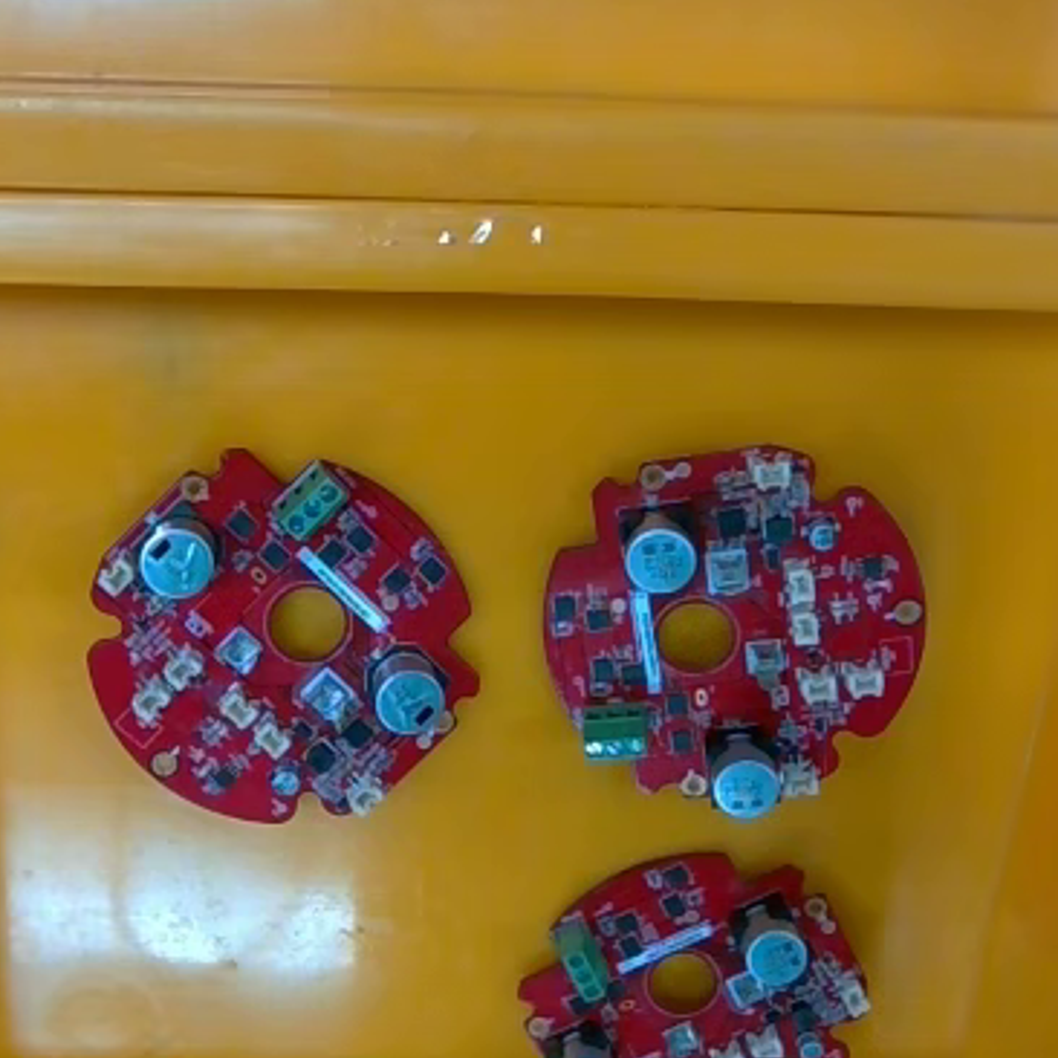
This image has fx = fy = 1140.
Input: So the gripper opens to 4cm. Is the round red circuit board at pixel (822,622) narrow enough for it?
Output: no
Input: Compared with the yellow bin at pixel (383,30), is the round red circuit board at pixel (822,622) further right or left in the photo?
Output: right
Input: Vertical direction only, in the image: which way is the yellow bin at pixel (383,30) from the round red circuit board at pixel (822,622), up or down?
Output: up
